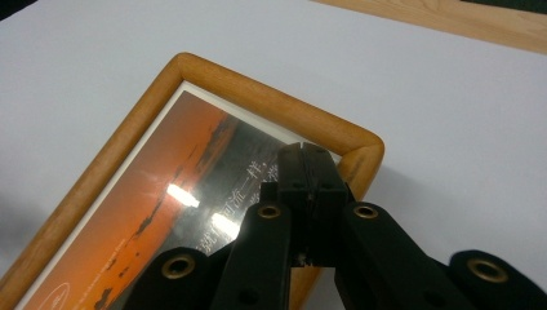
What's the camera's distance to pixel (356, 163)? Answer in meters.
0.103 meters
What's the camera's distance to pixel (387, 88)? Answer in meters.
0.203 meters
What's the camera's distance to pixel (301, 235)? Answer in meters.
0.077 meters
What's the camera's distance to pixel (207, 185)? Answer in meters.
0.104 meters
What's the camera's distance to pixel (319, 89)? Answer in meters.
0.211 meters
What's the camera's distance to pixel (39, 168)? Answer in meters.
0.203 meters
